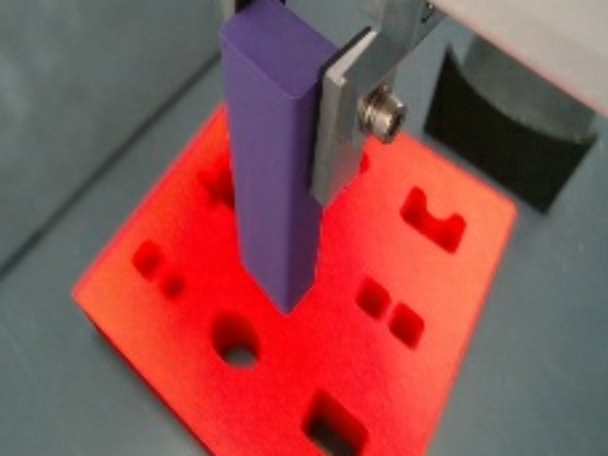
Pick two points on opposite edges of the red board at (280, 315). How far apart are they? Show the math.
True size: about 24.3 cm
Endpoints: (107, 246), (451, 384)
Apparent size = sqrt((451 - 107)^2 + (384 - 246)^2) = 371 px
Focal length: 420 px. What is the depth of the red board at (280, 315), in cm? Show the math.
Distance from the camera = focal length * true size / apparent size = 420 * 24.3 / 371 = 27.5 cm
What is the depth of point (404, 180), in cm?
31.8
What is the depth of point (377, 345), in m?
0.266
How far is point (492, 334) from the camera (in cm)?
31.6
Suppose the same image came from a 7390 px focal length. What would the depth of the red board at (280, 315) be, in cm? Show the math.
Distance from the camera = focal length * true size / apparent size = 7390 * 24.3 / 371 = 484.0 cm
